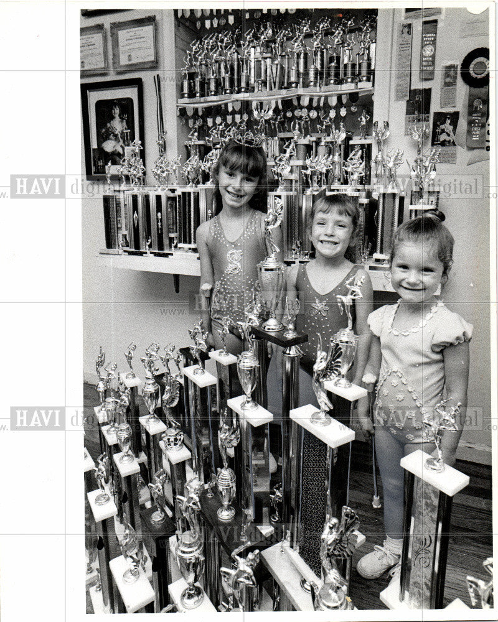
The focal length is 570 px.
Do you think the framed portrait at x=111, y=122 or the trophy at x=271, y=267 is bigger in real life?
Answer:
trophy
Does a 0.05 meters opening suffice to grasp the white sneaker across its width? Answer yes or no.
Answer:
No.
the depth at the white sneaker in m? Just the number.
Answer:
1.76
